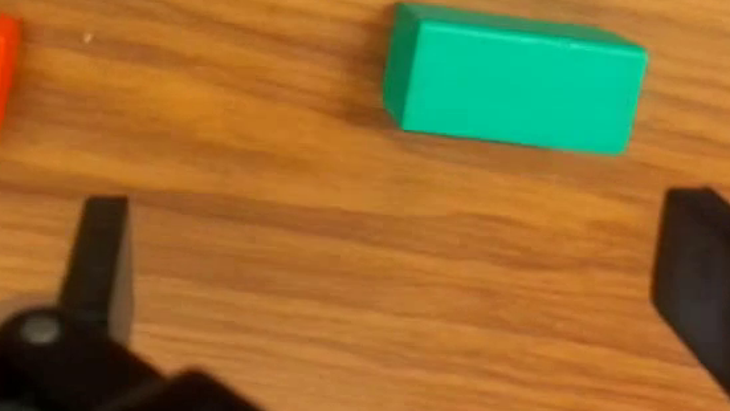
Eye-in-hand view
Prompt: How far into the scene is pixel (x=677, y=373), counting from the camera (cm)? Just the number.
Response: 33.9

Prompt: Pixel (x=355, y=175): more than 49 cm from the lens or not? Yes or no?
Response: No.

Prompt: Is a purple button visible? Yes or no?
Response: No.

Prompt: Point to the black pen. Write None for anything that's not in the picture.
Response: None

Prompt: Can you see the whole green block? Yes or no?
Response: Yes.

